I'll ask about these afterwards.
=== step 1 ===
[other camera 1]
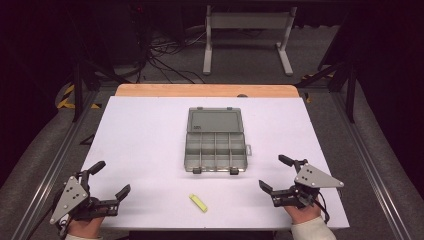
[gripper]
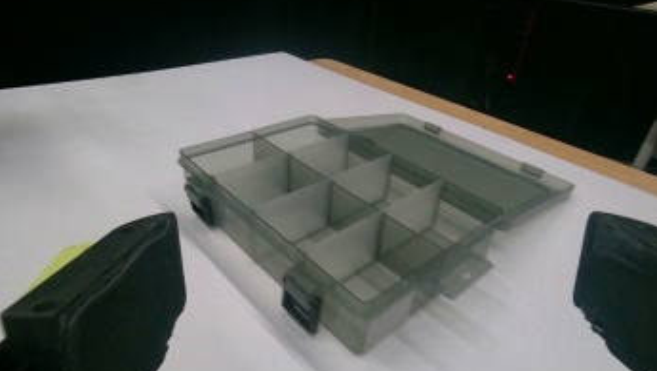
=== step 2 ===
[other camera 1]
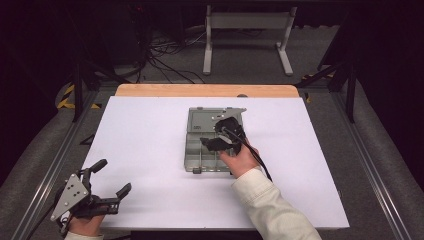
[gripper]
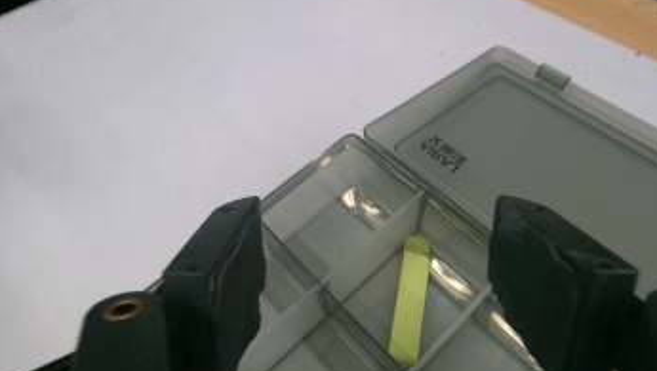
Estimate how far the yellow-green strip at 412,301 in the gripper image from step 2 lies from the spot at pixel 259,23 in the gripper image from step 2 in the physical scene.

25.0 cm.

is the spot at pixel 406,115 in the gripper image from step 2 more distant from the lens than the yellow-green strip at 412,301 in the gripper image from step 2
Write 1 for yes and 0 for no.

1

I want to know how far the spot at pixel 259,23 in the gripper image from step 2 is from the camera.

33.4 cm.

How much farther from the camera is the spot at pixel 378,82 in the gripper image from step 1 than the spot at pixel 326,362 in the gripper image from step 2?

48.6 cm.

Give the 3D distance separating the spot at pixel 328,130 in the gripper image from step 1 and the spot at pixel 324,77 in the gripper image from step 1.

27.9 cm.

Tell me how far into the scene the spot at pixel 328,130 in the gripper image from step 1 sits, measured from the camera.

37.3 cm.

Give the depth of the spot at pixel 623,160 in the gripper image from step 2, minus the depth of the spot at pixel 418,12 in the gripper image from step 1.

-143.1 cm.

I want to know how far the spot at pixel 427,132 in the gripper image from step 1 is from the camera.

45.2 cm.

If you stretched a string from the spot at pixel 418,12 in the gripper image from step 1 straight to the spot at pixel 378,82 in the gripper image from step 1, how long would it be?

115.0 cm.

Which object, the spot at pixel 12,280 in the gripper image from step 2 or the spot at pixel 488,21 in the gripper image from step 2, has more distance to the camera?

The spot at pixel 488,21 in the gripper image from step 2.

